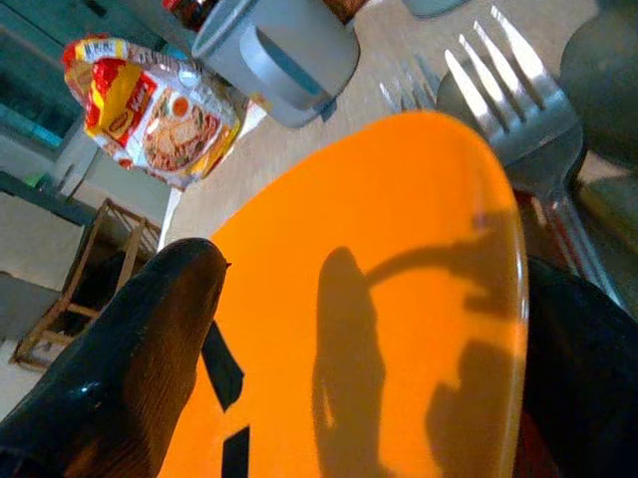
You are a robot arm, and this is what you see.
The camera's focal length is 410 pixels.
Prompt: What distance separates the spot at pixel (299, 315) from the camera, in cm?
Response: About 14.2 centimetres from the camera.

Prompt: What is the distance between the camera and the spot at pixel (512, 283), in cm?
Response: About 7.6 centimetres.

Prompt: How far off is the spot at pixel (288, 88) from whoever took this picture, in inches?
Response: Depth: 8.9 inches.

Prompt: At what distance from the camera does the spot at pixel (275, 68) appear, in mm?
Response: Roughly 215 millimetres from the viewpoint.

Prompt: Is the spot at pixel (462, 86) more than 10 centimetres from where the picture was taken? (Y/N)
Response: Y.

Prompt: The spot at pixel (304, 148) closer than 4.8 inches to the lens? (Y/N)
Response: N.

